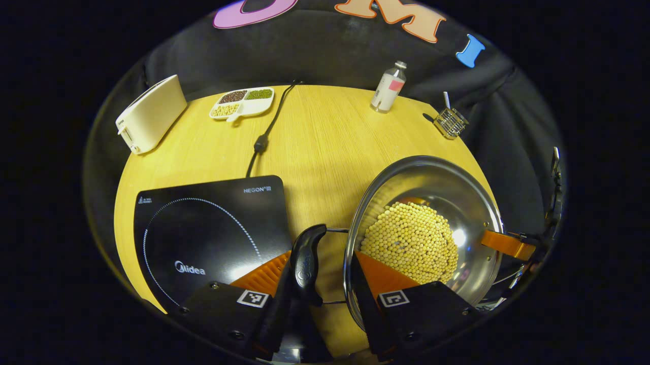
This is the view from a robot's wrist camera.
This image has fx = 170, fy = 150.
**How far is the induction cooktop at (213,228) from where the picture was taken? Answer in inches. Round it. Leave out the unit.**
5

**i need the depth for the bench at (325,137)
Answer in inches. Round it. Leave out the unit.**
12

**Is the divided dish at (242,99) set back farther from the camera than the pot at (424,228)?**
yes

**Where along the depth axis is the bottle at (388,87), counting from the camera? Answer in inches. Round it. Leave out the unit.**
13

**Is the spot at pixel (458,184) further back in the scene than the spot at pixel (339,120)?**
no

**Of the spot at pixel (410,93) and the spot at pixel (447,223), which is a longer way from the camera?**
spot at pixel (410,93)

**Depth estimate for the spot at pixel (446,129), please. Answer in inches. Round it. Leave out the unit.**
16

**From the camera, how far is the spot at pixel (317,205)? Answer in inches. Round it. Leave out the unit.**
9

